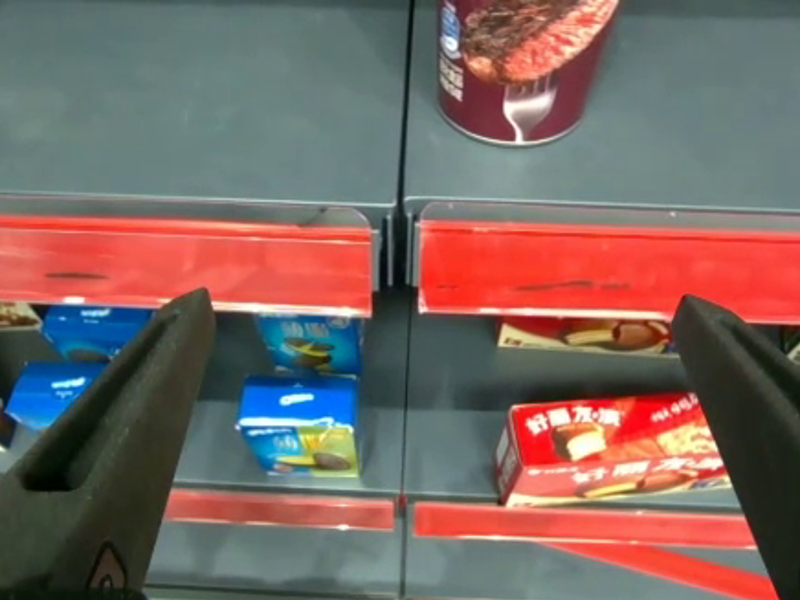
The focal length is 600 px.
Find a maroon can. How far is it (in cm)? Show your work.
Position in the image: (520, 44)
Edge pixels: (439, 72), (595, 72)
Size in pixels = 595 - 439 = 156 px
Real size ≈ 5.9 cm
Depth = focal length × real size / size in pixels = 600 × 5.9 / 156 = 22.7 cm
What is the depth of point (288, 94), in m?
0.305
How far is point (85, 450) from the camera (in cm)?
8.3
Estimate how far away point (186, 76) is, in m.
0.309
